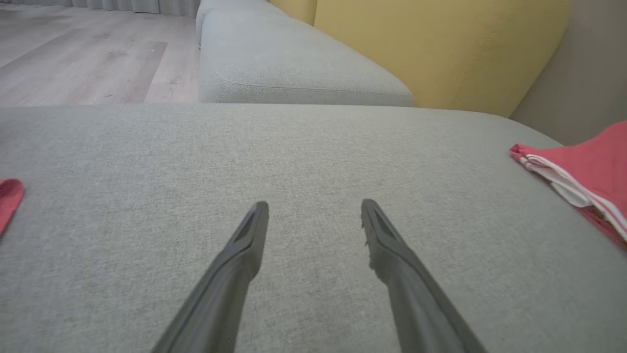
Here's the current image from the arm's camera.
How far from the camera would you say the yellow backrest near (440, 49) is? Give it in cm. 64.6 centimeters from the camera.
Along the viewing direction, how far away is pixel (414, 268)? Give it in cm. Roughly 6.9 centimeters.
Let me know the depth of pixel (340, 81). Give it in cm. Estimated at 58.9 centimeters.
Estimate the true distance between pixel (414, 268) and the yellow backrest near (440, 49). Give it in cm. Straight line: 77.4 centimeters.
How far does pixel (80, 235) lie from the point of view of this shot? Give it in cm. Estimated at 13.5 centimeters.
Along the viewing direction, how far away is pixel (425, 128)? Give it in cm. 34.2 centimeters, roughly.
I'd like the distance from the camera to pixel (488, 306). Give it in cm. Close to 14.8 centimeters.
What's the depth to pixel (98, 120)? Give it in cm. About 23.5 centimeters from the camera.
